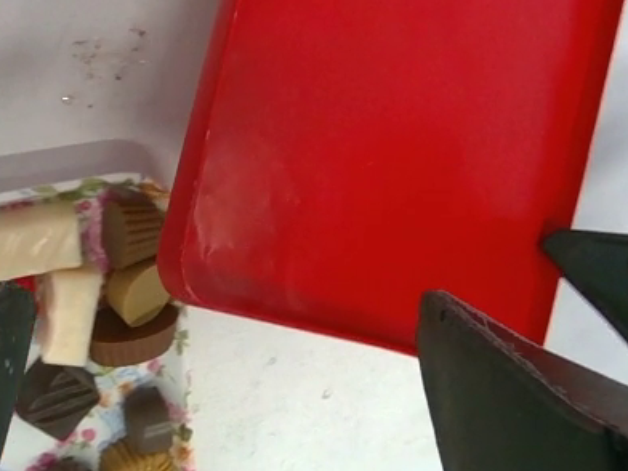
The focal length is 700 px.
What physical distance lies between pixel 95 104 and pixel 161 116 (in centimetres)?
2.6

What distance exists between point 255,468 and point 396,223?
165 millimetres

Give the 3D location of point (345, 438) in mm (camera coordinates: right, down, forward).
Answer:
(16, 110, 383)

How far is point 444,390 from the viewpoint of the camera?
13.0 centimetres

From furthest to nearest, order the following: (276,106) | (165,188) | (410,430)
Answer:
(410,430)
(165,188)
(276,106)

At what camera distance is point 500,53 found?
281 millimetres

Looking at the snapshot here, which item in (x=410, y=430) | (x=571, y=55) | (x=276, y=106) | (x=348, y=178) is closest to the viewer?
(x=276, y=106)

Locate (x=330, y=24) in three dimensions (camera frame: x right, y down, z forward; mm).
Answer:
(5, -68, 224)

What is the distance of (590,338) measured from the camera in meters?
0.51

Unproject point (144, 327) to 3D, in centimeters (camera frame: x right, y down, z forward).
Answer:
(-6.3, 3.4, 25.5)

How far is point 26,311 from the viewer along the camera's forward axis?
0.470 ft

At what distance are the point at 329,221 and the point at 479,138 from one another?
8.3 cm

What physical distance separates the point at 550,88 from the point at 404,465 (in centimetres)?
24.1

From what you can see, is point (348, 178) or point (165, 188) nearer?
point (348, 178)

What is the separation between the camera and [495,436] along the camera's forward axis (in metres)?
0.10

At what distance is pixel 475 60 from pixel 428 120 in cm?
3.4

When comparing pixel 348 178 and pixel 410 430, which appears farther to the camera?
pixel 410 430

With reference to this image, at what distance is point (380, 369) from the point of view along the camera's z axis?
14.99 inches

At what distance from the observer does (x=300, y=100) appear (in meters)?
0.22

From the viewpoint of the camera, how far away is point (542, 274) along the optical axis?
317 mm

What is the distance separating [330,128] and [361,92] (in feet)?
0.06

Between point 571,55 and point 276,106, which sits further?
point 571,55

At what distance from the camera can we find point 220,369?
31.2 centimetres
